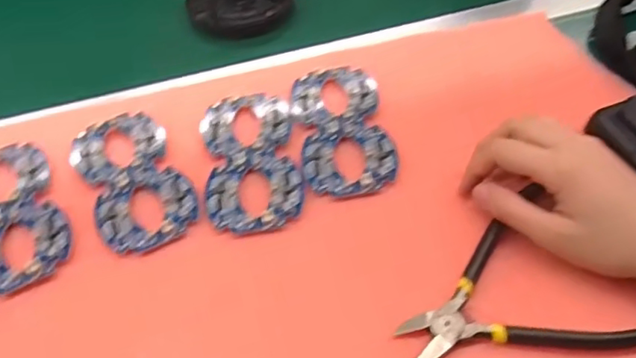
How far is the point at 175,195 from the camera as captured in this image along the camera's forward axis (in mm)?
404

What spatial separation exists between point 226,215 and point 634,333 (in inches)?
9.97

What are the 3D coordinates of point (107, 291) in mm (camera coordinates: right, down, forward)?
(-129, 69, 364)

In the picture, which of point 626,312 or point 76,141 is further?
point 76,141

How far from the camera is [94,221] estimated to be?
0.394m

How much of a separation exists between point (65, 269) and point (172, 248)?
67 millimetres

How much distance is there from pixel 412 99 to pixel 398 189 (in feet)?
0.331

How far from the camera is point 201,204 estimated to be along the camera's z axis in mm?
401

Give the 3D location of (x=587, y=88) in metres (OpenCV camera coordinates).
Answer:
(0.206, -0.070, 0.453)

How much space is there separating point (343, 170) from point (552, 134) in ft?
0.448

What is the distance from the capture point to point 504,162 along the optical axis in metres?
0.364

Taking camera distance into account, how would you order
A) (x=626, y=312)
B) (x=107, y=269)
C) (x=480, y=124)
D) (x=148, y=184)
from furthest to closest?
(x=480, y=124) > (x=148, y=184) > (x=107, y=269) > (x=626, y=312)

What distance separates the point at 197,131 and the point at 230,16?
15.1 cm

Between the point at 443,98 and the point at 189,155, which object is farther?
the point at 443,98

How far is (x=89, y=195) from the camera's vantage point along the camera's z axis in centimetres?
40.8

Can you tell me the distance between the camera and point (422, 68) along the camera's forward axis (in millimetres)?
490

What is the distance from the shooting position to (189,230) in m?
0.389

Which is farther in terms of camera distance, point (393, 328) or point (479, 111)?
point (479, 111)

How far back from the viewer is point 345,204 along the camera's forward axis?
15.75 inches

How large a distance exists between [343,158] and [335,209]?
42 mm

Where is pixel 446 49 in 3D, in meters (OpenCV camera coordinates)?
(0.109, -0.109, 0.498)

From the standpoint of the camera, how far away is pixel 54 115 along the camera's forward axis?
461mm

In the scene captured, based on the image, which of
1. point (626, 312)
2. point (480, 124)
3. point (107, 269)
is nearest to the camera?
point (626, 312)
